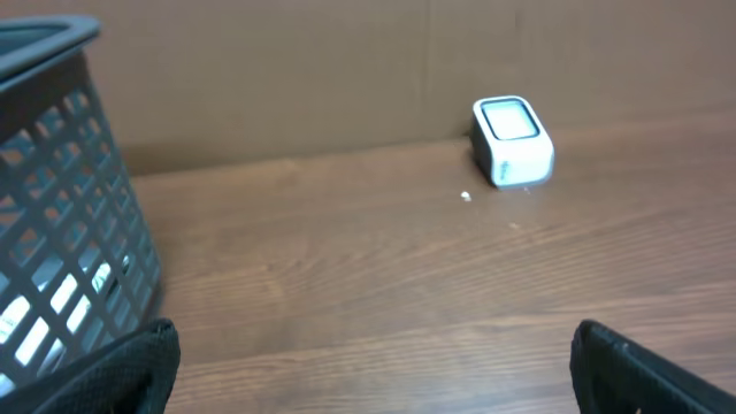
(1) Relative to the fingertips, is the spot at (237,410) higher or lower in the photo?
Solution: lower
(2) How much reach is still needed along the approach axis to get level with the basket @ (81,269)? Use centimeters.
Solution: 15.3
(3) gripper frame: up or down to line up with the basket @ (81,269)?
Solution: down
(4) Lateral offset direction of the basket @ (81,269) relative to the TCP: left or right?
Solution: left
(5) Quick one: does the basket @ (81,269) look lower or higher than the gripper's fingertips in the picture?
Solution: higher
